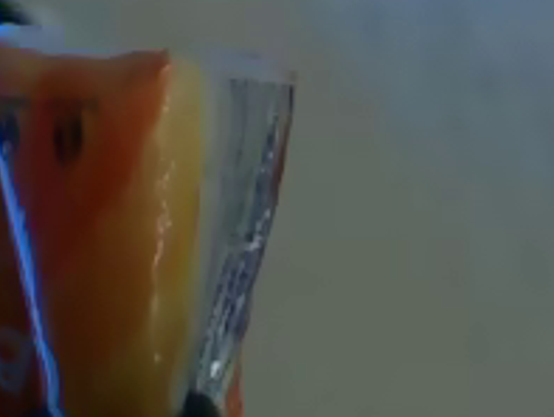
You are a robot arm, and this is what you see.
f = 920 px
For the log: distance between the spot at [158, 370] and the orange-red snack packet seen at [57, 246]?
1.4 cm
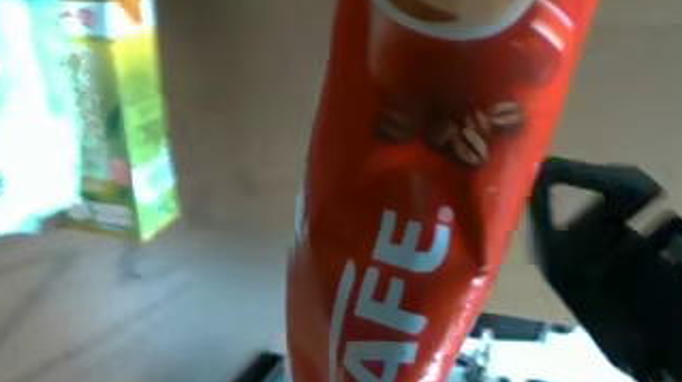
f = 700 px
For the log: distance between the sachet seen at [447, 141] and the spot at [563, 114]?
84.6 cm
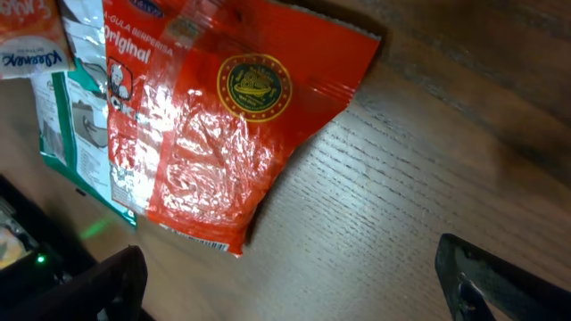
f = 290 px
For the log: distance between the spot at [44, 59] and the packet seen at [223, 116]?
15.3 cm
